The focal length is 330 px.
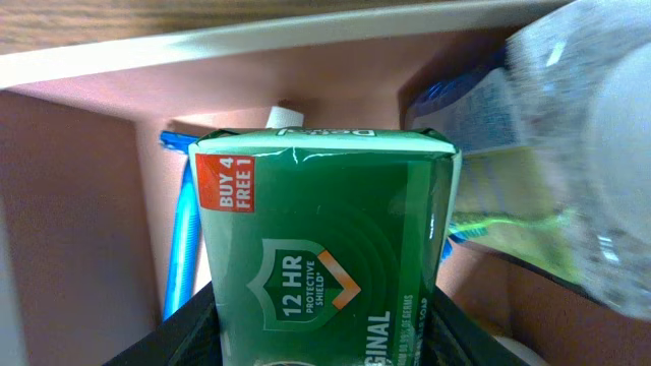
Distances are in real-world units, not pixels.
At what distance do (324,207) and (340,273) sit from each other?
0.014 meters

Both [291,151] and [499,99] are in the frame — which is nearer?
[291,151]

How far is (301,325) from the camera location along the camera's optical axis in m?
0.069

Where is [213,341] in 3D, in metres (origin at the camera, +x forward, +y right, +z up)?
(0.066, -0.022, -0.032)

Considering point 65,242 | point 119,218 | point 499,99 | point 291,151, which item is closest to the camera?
point 291,151

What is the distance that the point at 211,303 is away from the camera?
7.3 cm

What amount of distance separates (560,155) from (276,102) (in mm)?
119

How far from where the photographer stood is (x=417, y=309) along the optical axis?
6.8 cm

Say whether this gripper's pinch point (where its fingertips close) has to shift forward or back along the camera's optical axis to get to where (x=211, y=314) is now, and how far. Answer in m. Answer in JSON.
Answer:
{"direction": "back", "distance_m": 0.025}

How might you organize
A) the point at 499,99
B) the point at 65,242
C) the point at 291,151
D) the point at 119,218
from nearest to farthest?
the point at 291,151
the point at 499,99
the point at 65,242
the point at 119,218

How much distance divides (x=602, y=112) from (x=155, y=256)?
0.187 metres

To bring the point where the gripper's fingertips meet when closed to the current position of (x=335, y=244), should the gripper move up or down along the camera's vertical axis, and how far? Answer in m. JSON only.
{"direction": "up", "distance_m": 0.023}

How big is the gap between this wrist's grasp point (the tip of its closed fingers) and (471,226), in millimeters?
66

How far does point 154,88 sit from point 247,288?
8.3 cm

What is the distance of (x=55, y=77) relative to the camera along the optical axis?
0.089 meters

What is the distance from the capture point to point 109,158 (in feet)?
0.463

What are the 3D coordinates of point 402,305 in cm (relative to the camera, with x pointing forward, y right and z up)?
(6.8, 1.6, -2.6)

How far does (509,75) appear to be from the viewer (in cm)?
7.9

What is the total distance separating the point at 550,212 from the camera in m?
0.075

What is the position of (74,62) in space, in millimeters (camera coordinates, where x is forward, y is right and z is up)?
(87, -66, 32)

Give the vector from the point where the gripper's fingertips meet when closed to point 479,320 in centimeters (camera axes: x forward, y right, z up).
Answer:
(8.0, 8.4, -4.0)

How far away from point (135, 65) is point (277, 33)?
4.0 cm

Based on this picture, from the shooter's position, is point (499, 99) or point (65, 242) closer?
point (499, 99)

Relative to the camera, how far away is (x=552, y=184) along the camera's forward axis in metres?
0.073

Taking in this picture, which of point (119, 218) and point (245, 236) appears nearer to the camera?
point (245, 236)

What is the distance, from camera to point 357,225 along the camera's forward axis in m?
0.063

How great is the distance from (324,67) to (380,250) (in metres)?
0.071
